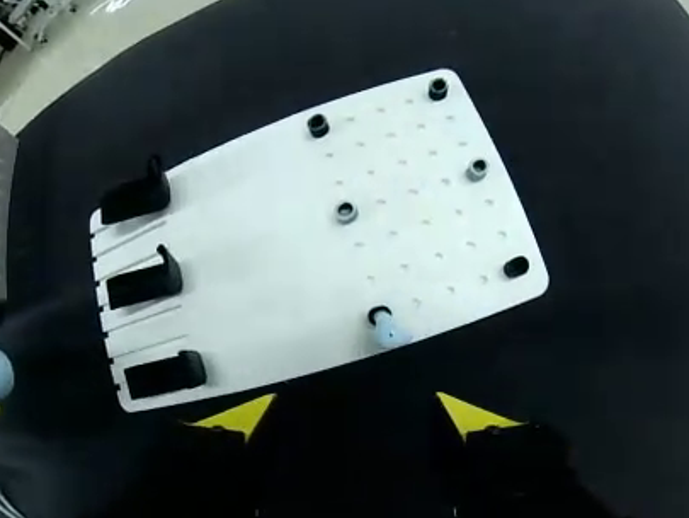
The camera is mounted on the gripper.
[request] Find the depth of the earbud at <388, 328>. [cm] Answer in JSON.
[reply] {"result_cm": 16.6}
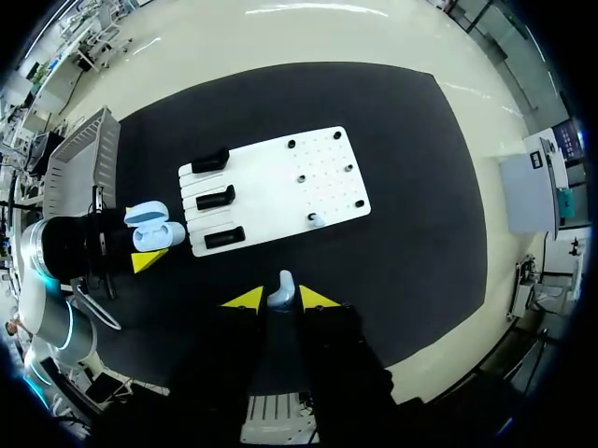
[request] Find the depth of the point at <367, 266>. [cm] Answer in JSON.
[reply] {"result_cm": 29.8}
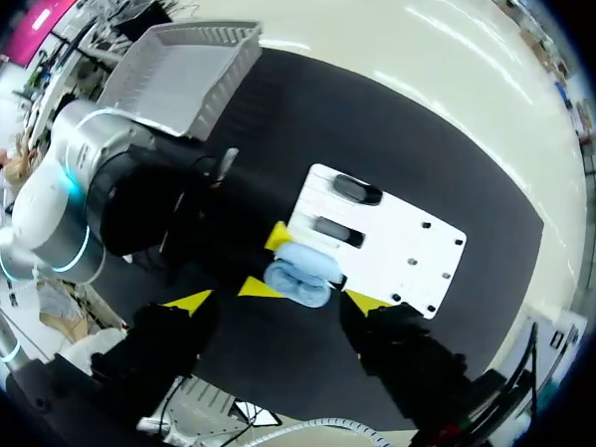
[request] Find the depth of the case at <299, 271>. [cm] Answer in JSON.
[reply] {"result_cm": 14.1}
